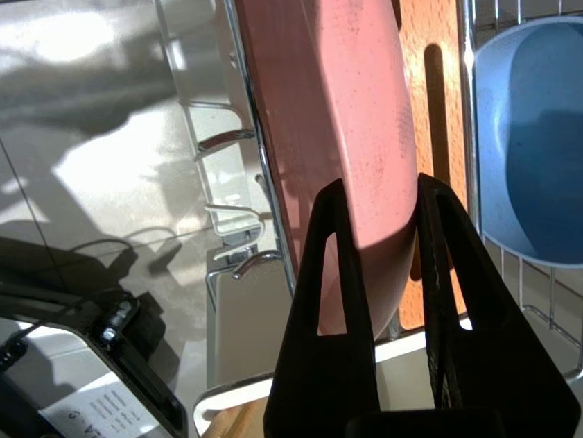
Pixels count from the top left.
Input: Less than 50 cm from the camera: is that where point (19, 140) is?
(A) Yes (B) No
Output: (B) No
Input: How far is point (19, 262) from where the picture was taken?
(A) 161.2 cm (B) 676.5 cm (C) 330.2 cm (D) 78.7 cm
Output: (D) 78.7 cm
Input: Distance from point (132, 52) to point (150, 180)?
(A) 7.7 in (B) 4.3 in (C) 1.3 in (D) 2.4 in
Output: (A) 7.7 in
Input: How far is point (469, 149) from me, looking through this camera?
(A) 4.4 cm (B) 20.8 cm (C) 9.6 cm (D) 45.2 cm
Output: (B) 20.8 cm
